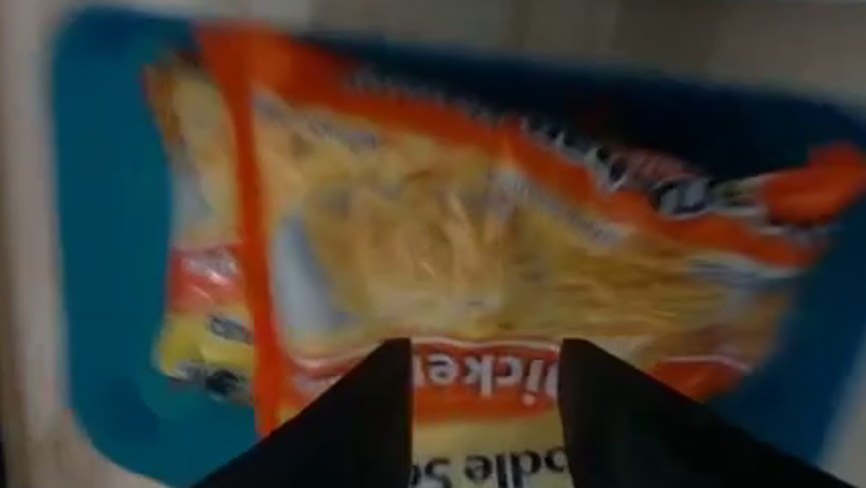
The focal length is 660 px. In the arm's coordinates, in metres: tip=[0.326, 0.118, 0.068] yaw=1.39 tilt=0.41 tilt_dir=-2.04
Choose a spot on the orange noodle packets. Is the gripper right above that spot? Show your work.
Orange noodle packets: at (474, 234)
Going straight down, the gripper lands at: (519, 351)
Error right in the image ≈ -0.008 m
Error up in the image ≈ 0.022 m
Image right, in the arm's axes = (cos(yaw), sin(yaw)) = (cos(1.39), sin(1.39)) = (0.180, 0.984)
Image up, in the arm's axes = (-sin(yaw), cos(yaw)) = (-0.984, 0.180)
Move = error right × image right + error up × image up = -0.008 × (0.180, 0.984) + 0.022 × (-0.984, 0.180) = (-0.023, -0.004) m
Target = tip + move = (0.326, 0.118) + (-0.023, -0.004) = (0.303, 0.114) m
Distance to move = √((-0.023)² + (-0.004)²) = 0.023 m
Lined up (within 0.02 m)? 0.023 ≥ 0.02, so no
